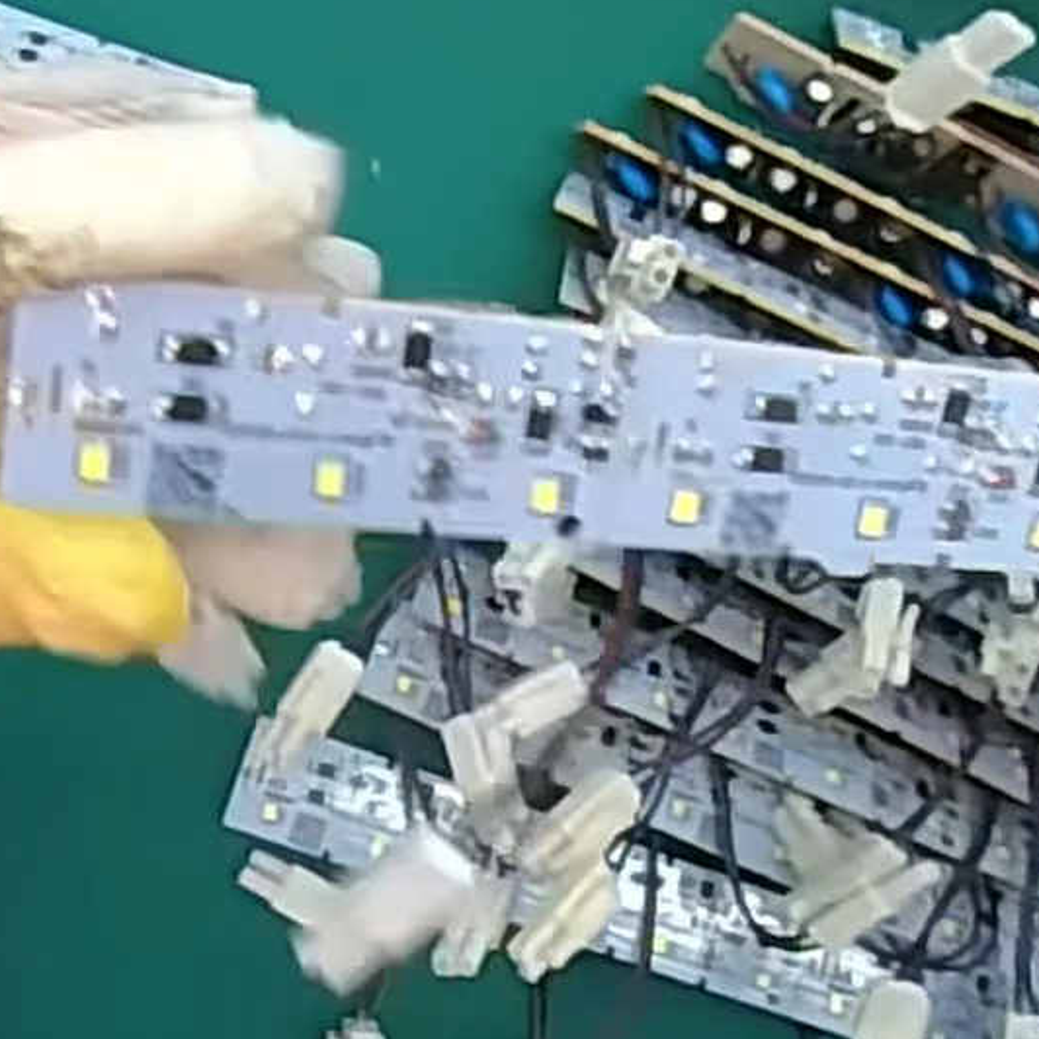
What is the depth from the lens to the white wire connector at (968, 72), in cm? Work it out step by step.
Edge pixels: (888, 120), (1021, 19)
Real span across the view ≈ 3.0 cm
Apparent span = √((1021 − 888)² + (120 − 19)²) = 167 px
Focal length ≈ 1520 px
Depth = focal length × real span / apparent span = 1520 × 3.0 / 167 = 27.3 cm
